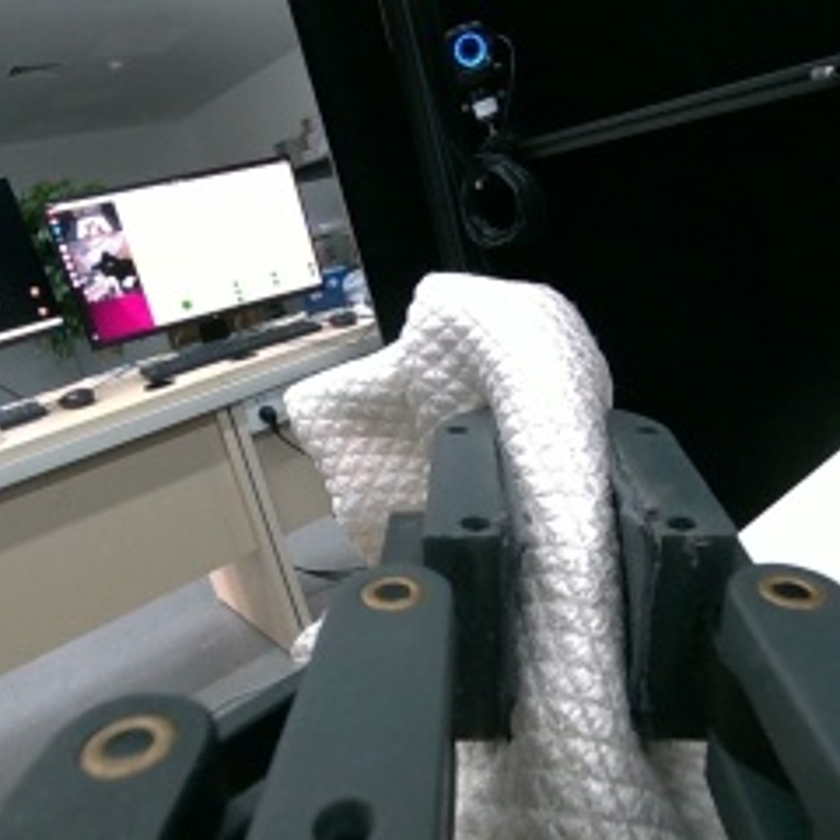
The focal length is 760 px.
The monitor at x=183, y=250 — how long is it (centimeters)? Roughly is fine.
58 centimeters

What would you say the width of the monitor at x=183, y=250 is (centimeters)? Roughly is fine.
35 centimeters

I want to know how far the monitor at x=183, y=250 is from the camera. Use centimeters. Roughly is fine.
189 centimeters

